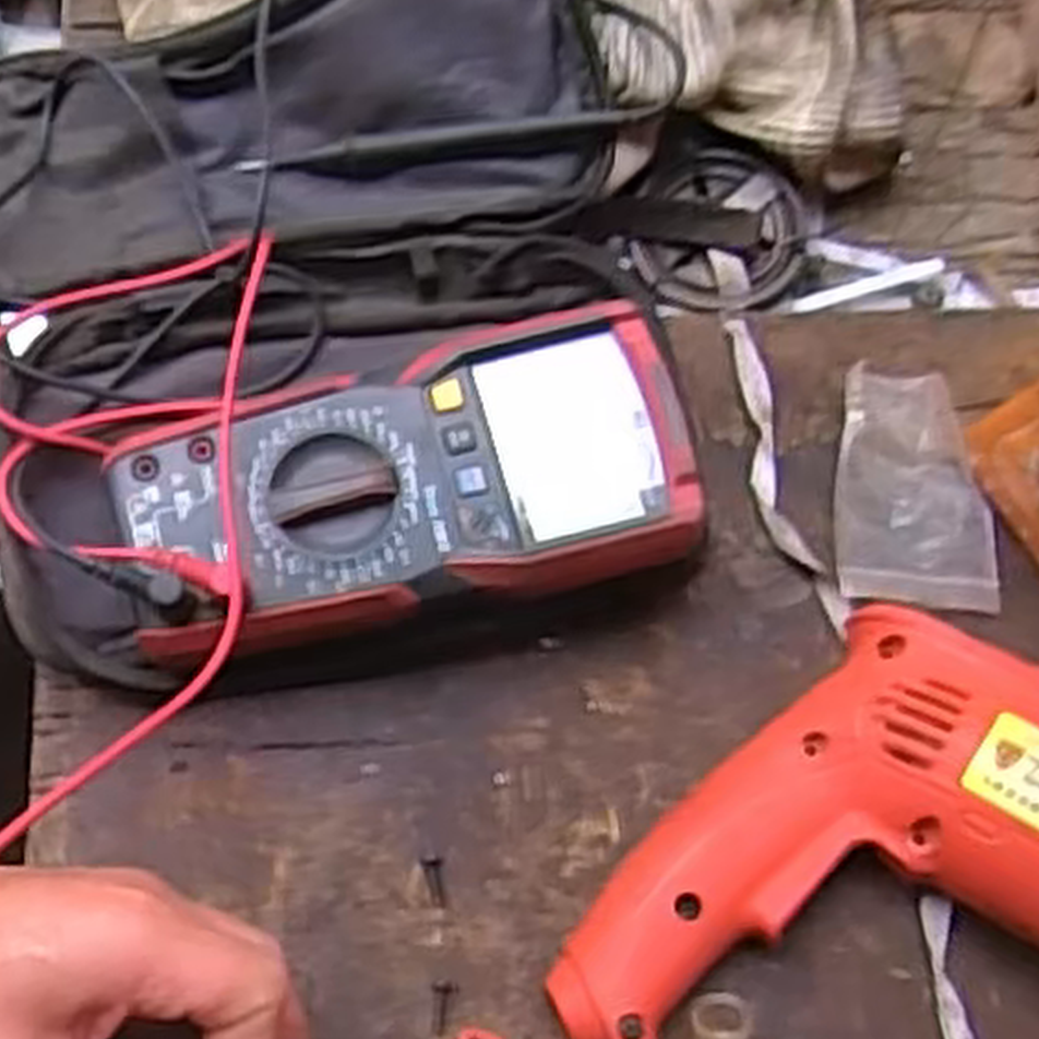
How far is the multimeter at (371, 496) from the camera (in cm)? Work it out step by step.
Edges: (121, 538), (688, 421)
True size ≈ 18.8 cm
Size in the image = √((688 − 121)² + (538 − 421)²) = 579 px
Focal length ≈ 1400 px
Distance = focal length × true size ÷ size in the image = 1400 × 18.8 ÷ 579 = 45.5 cm
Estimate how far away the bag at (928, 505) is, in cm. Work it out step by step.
Edges: (926, 372), (926, 610)
True size ≈ 8.3 cm
Size in the image = 610 − 372 = 238 px
Distance = focal length × true size ÷ size in the image = 1400 × 8.3 ÷ 238 = 48.8 cm
